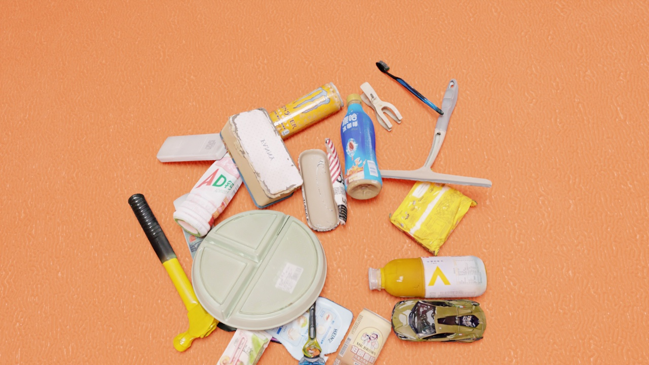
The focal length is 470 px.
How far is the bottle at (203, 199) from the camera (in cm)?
85.4
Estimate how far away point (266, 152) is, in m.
0.812
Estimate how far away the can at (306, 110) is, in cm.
89.9
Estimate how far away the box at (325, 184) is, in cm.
84.1
